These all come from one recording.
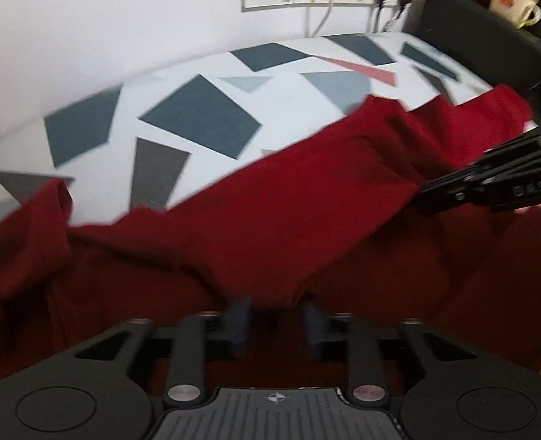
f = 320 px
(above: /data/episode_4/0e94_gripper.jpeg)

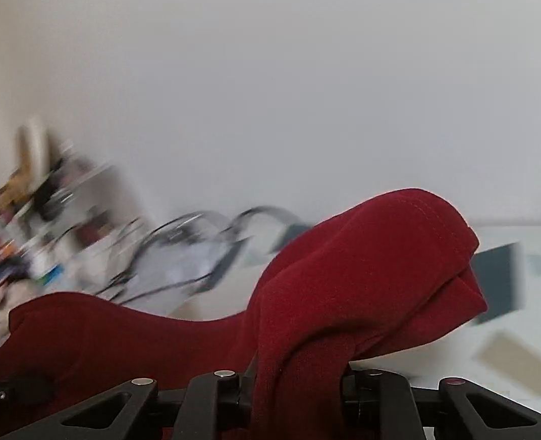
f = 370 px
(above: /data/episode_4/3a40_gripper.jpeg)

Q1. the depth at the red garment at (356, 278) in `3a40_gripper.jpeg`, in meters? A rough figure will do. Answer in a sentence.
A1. I'd say 0.10 metres.

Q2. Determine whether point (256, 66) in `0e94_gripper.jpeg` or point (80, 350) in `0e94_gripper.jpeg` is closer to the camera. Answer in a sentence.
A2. It's point (80, 350) in `0e94_gripper.jpeg`.

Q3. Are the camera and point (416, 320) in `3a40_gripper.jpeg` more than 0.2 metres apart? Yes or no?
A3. no

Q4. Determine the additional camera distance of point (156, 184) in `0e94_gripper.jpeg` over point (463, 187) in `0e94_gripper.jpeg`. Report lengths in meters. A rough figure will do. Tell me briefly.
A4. Just about 0.06 metres.

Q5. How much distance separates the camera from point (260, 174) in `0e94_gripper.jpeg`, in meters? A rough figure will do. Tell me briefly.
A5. Roughly 0.25 metres.

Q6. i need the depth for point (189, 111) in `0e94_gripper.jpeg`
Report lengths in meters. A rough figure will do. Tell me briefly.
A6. Depth: 0.31 metres.

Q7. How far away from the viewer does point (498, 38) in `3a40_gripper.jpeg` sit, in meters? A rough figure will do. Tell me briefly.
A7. Estimated at 0.37 metres.

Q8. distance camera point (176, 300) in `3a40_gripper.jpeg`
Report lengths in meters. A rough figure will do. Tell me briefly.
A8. 0.63 metres or so.

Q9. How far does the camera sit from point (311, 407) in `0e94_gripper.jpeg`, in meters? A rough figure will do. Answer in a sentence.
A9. I'd estimate 0.06 metres.

